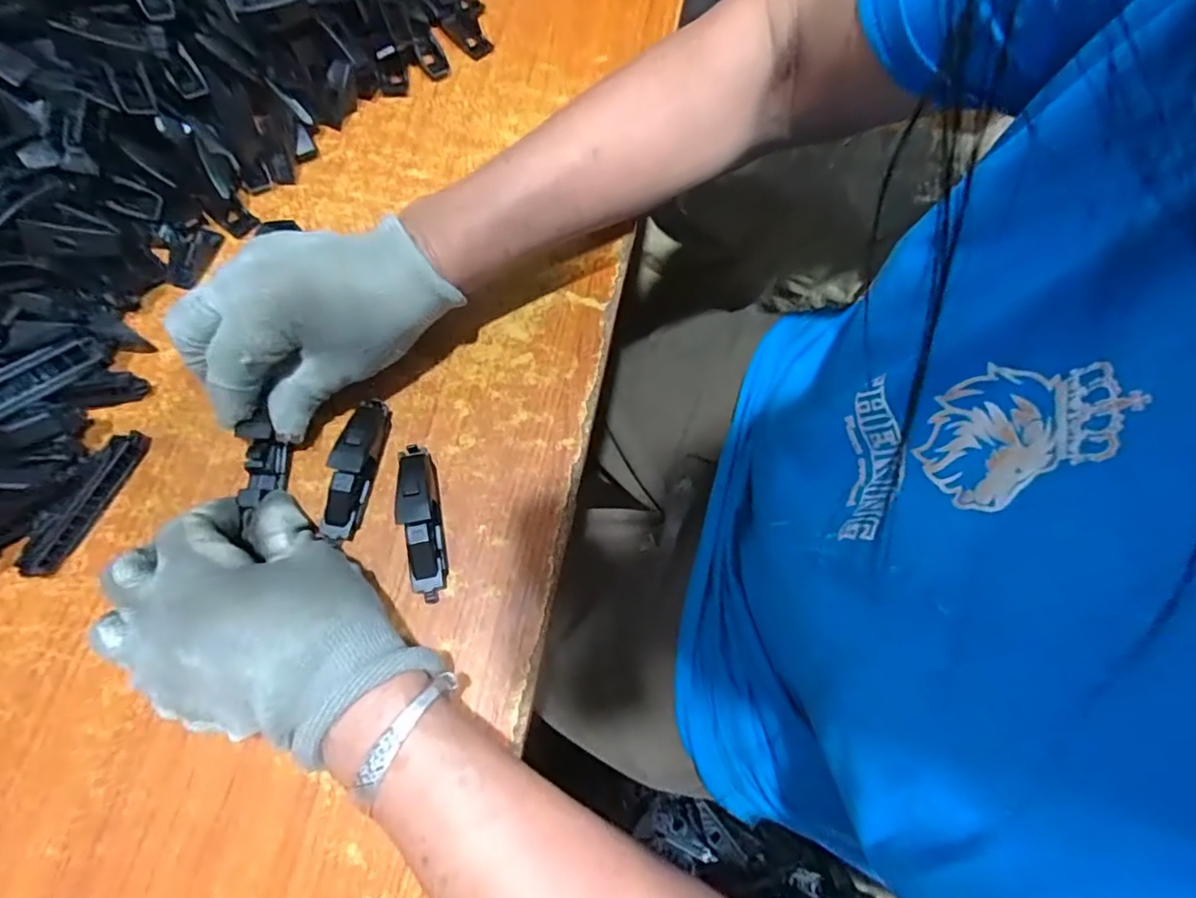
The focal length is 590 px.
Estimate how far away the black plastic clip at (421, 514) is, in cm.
31.1
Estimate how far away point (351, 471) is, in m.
0.308
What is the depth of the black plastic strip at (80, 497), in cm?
30.8
